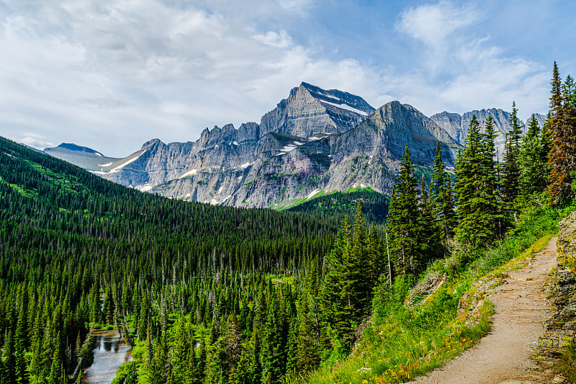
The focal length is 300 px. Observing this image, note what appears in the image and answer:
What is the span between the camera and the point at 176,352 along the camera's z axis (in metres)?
55.1

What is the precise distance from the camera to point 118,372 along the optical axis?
2491 inches

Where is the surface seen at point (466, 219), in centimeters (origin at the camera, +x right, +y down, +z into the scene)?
(1918, 294, 3225)

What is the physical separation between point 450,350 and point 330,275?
30.3m

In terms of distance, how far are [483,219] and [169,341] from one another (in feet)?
228

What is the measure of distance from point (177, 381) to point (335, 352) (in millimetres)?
32329

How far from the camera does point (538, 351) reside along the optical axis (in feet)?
27.5

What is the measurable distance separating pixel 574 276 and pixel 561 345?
9.31 ft

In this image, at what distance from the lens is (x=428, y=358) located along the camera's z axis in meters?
9.73

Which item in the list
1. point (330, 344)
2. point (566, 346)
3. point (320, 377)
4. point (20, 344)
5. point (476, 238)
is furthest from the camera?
point (20, 344)

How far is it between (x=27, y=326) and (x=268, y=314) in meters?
60.4

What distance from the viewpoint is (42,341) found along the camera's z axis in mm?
64750

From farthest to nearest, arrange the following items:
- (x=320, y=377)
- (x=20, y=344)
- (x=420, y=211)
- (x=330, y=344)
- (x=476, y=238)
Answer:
1. (x=20, y=344)
2. (x=330, y=344)
3. (x=420, y=211)
4. (x=476, y=238)
5. (x=320, y=377)

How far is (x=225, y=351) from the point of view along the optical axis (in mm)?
46531

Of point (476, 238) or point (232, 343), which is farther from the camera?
point (232, 343)

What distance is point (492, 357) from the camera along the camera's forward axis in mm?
9086

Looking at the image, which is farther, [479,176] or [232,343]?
[232,343]

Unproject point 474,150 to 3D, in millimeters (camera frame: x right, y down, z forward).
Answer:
(21233, -4682, 34188)

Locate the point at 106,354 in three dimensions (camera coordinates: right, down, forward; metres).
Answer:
(-45.13, 40.38, 74.69)

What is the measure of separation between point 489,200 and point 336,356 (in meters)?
22.5

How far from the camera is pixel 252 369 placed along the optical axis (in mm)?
45125

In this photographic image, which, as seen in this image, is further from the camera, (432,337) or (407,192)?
(407,192)

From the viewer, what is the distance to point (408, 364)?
939 centimetres
